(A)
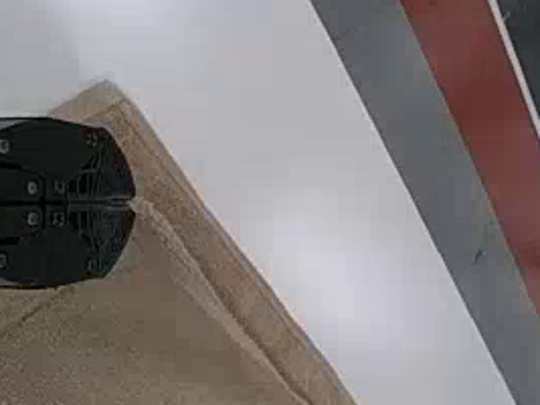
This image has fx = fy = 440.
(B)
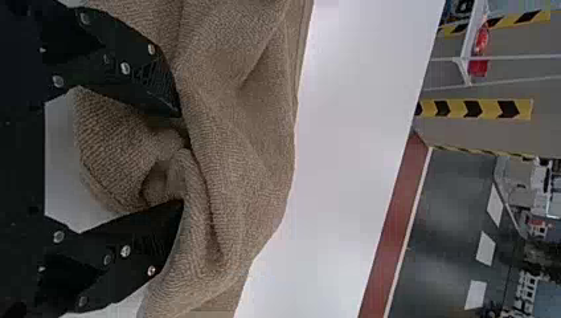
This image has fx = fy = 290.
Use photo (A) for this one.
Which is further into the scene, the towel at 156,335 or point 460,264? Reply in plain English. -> Point 460,264 is farther.
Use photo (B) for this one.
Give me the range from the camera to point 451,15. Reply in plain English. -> That's 86.8 inches.
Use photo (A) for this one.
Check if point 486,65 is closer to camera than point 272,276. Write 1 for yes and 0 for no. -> 0
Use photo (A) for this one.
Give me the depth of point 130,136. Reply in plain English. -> I'd say 11.0 inches.
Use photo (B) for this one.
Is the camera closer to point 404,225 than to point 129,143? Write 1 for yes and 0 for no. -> 0
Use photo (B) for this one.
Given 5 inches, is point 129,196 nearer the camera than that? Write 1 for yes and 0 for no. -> 0
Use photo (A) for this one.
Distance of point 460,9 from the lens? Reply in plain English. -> The camera is 86.7 inches from point 460,9.
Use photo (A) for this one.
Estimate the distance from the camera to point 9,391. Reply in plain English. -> 8.7 inches.
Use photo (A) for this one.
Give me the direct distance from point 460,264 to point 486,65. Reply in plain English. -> 44.1 inches
